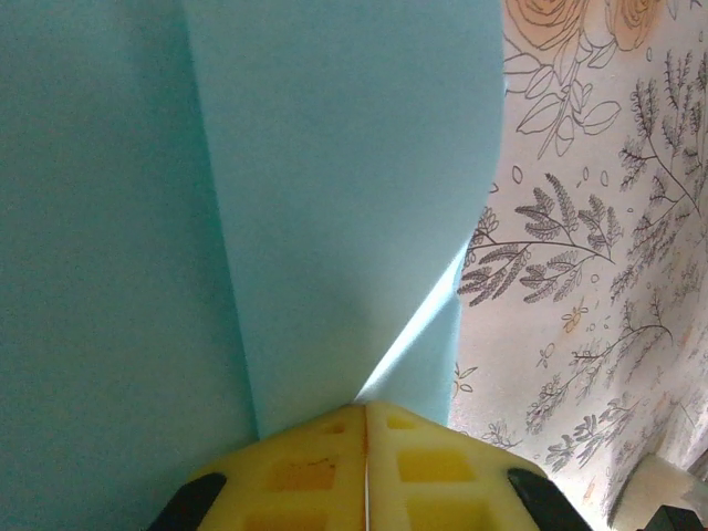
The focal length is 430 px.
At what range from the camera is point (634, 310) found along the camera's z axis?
188mm

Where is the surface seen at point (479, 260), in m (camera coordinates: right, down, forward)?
(0.029, -0.001, 0.104)

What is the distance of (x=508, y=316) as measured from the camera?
0.121m

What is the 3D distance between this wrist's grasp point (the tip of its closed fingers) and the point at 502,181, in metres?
0.063

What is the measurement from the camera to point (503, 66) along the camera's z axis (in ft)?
0.289

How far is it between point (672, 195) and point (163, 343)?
0.196 m

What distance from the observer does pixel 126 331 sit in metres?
0.058

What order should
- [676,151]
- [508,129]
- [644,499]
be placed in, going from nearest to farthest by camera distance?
[508,129] → [676,151] → [644,499]

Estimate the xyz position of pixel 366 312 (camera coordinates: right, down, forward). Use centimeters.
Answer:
(0.2, 0.9, 8.4)

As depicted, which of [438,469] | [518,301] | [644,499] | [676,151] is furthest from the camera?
[644,499]

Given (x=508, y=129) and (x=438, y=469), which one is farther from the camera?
(x=508, y=129)

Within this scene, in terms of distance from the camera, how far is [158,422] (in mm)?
65

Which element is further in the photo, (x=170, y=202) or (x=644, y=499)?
(x=644, y=499)

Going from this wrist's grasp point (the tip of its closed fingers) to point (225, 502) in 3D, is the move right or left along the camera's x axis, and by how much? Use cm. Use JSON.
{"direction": "left", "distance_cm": 2.0}

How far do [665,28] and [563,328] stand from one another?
3.77 inches

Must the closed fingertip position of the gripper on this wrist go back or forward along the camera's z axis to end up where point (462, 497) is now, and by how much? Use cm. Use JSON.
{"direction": "back", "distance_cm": 3.6}

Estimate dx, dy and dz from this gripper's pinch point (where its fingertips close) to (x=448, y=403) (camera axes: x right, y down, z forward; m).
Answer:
(0.022, 0.002, 0.021)

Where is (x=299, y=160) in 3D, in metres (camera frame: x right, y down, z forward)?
(-0.009, -0.016, 0.066)

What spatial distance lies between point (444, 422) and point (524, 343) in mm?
37

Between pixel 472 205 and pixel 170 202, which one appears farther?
pixel 472 205

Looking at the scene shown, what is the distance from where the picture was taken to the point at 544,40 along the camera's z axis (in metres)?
0.094

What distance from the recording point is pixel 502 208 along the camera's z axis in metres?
0.103

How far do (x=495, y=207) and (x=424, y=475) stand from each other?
2.38 inches

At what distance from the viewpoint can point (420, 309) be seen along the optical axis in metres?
0.094

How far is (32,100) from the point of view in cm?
4.5

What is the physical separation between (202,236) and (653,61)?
141 millimetres
